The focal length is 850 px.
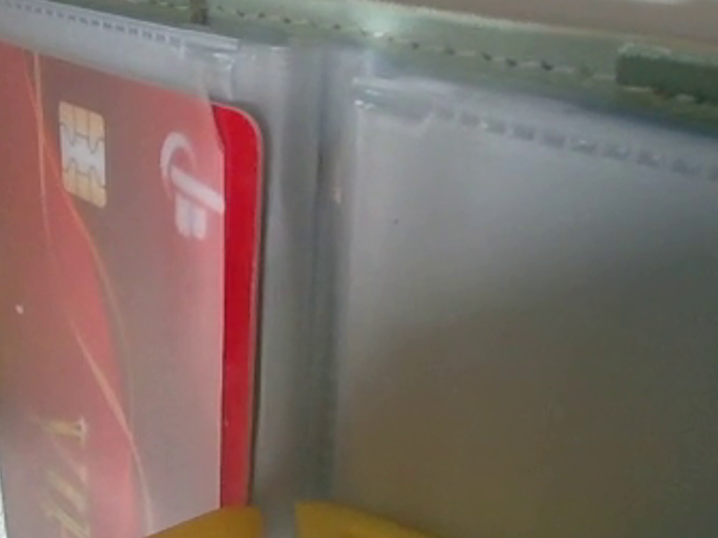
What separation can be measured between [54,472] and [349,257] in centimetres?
6.8

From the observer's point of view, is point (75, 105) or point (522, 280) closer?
point (522, 280)

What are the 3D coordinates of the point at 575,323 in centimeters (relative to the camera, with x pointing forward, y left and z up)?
(6.8, -1.7, -0.4)

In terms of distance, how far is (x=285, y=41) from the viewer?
0.252ft

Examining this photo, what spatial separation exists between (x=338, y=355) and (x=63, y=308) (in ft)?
0.137

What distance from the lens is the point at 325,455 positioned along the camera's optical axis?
0.090 metres

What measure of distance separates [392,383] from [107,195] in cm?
3.8

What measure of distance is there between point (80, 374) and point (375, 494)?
0.143 ft

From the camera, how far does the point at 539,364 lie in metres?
0.071

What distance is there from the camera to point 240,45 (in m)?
0.074

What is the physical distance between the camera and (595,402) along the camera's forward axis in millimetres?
70

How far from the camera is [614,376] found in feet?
0.223

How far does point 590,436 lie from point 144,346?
5.0 cm

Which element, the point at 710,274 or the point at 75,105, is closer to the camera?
the point at 710,274

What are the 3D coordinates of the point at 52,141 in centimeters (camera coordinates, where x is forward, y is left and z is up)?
(9.6, 3.6, 1.5)

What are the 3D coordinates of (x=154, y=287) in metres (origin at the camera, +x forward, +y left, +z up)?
(0.091, 0.023, -0.002)

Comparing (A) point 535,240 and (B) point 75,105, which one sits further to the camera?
(B) point 75,105

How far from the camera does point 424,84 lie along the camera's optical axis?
7.0 cm

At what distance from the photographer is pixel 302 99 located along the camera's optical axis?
75 millimetres

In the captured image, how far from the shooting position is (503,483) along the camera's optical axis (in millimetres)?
77
